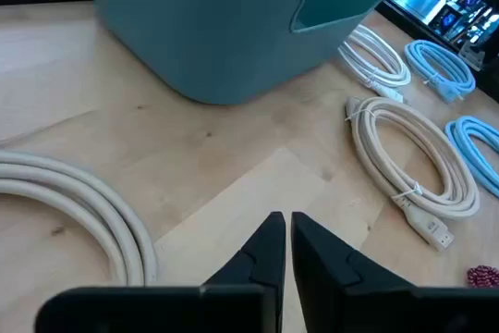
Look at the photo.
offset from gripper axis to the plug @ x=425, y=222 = right by 13.2cm; down by 7.4cm
